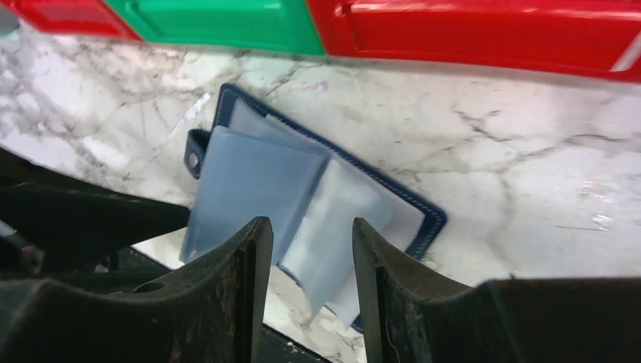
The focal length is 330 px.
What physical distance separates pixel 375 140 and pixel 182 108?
0.486 feet

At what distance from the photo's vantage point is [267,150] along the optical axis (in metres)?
0.185

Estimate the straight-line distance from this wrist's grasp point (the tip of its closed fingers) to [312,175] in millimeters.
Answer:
52

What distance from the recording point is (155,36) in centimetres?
18.2

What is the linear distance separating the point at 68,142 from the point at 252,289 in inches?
12.78

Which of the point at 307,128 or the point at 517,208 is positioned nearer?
the point at 517,208

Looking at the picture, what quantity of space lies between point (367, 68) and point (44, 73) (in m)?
0.325

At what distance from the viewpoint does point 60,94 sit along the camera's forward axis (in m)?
0.309

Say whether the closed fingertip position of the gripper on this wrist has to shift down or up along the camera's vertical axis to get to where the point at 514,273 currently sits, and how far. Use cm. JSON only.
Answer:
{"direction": "down", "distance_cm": 2.7}

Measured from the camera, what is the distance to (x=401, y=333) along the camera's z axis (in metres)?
0.062

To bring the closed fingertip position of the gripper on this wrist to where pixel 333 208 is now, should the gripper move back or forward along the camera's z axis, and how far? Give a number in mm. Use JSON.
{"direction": "forward", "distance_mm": 46}

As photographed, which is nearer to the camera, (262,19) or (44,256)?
(262,19)

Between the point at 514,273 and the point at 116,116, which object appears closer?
the point at 514,273

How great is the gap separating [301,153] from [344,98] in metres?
0.039

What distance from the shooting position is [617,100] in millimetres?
129

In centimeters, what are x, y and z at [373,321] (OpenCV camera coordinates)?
(1.5, 4.0, 9.4)

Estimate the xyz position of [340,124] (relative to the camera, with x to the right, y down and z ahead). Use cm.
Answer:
(1.0, -3.3, 18.7)

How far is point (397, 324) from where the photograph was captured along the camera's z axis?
0.064 meters

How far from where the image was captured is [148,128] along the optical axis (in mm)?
264

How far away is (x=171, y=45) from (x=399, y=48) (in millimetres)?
174

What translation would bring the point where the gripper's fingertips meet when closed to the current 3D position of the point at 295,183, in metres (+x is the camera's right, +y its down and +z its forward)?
(-0.011, -0.019, 0.047)

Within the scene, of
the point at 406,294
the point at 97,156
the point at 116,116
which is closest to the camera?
the point at 406,294

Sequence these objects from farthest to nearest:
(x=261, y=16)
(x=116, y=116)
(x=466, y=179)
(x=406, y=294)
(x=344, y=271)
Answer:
1. (x=116, y=116)
2. (x=344, y=271)
3. (x=466, y=179)
4. (x=261, y=16)
5. (x=406, y=294)

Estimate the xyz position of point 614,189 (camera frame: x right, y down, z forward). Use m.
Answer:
(0.124, 0.003, 0.138)

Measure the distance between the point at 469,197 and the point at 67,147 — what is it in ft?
1.231

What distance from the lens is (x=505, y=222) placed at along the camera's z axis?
0.161m

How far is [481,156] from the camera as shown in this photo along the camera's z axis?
15.8 cm
